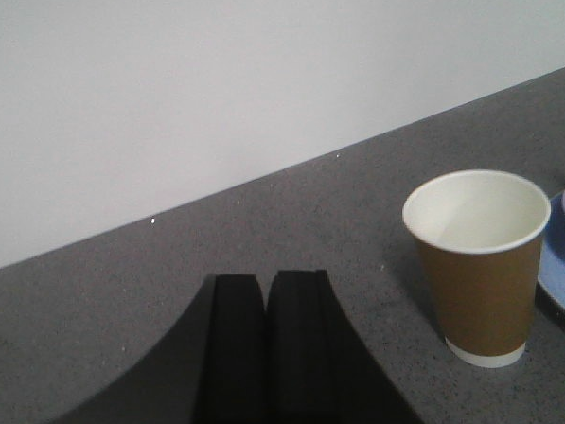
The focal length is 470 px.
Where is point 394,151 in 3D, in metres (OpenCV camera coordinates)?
(0.157, -0.085, 0.664)

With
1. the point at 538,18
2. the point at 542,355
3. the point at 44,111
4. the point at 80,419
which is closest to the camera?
the point at 80,419

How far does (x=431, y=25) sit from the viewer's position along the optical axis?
2.128ft

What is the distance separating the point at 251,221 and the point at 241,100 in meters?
0.17

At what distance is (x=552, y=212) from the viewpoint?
44.7 centimetres

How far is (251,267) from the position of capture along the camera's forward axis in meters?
0.54

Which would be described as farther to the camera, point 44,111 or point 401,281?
point 44,111

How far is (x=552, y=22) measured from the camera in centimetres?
68.8

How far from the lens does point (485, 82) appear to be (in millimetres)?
714

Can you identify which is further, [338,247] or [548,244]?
[338,247]

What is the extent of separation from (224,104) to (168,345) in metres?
0.58

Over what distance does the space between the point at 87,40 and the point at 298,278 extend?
1.841 feet

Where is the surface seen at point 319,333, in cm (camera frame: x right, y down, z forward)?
(0.7, 2.4, 9.3)

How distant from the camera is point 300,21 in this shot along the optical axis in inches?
23.92

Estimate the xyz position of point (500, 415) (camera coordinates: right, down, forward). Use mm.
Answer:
(149, 140, 339)

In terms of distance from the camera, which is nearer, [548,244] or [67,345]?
[548,244]

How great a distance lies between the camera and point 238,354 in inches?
3.46

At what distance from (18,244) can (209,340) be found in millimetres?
698

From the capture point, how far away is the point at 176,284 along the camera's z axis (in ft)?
1.81

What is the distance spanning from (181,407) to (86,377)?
461mm

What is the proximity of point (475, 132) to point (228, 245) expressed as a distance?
1.207 ft

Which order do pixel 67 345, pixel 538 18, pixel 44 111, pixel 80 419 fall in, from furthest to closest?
pixel 538 18
pixel 44 111
pixel 67 345
pixel 80 419

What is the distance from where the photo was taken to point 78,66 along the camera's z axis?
0.57 metres
